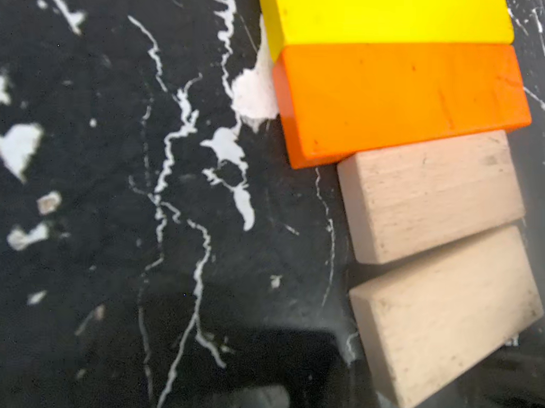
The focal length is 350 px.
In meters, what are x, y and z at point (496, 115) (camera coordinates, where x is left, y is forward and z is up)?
(-0.073, 0.102, 0.027)

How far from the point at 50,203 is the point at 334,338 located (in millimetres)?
75

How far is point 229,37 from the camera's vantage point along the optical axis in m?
0.10

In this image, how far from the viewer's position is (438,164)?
97 millimetres

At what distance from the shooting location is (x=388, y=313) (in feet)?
0.29

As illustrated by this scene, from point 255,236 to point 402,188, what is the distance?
0.137 ft

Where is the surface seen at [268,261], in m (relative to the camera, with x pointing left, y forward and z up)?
(0.000, 0.099, -0.014)

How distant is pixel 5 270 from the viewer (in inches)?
3.49

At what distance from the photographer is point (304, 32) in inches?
3.54

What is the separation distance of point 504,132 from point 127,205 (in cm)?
11.2

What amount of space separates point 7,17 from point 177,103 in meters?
0.04

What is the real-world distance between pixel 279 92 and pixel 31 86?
55 millimetres

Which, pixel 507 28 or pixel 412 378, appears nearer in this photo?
pixel 412 378

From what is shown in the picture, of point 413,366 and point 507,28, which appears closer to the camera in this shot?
point 413,366

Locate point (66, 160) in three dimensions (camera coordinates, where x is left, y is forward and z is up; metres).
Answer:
(0.045, 0.093, 0.010)

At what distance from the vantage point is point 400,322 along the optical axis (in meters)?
0.09

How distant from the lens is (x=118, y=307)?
9.2 centimetres

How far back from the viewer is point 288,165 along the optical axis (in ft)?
0.34

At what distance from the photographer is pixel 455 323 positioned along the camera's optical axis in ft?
0.30
